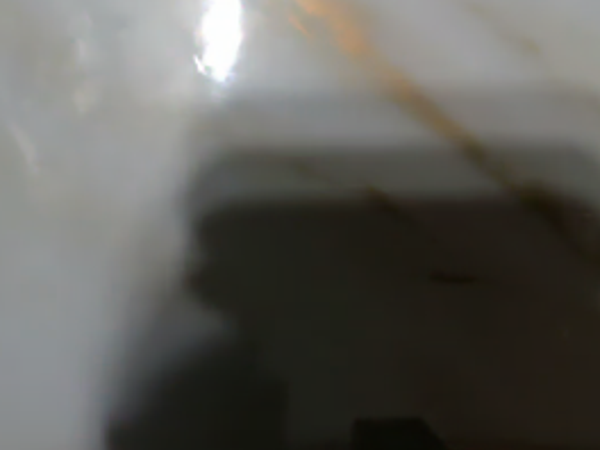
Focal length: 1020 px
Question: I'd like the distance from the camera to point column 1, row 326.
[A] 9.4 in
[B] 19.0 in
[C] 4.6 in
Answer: [A] 9.4 in

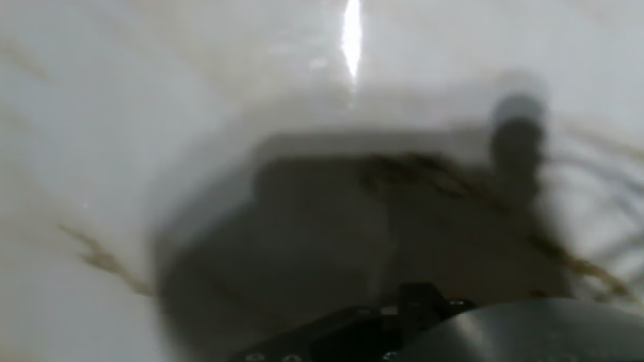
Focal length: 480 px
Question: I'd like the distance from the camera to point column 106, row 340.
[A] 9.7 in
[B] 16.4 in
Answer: [A] 9.7 in

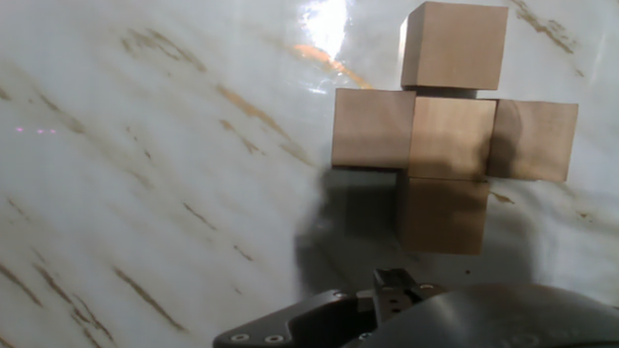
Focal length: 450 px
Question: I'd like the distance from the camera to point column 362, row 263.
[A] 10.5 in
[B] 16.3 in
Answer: [B] 16.3 in

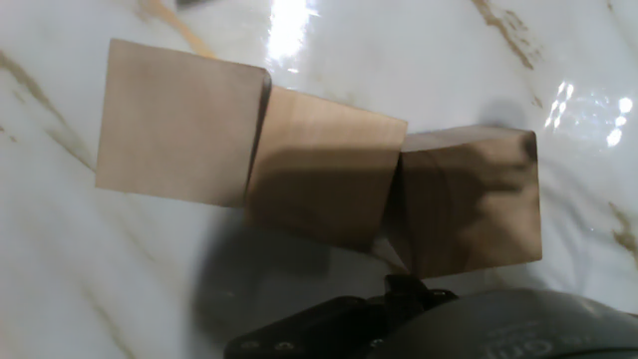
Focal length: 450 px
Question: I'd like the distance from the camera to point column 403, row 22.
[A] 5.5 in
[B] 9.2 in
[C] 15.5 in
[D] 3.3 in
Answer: [B] 9.2 in

